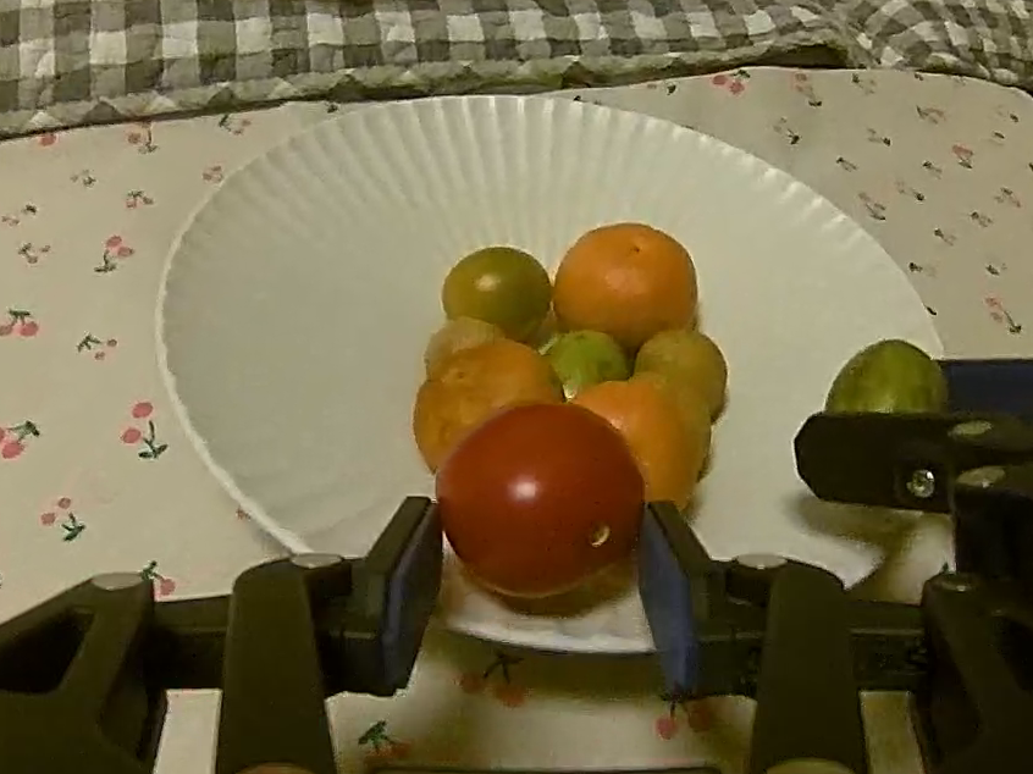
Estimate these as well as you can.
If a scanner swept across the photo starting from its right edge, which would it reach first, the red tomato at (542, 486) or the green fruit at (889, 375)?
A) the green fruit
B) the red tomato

A

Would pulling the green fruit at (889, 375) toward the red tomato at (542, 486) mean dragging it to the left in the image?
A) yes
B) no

A

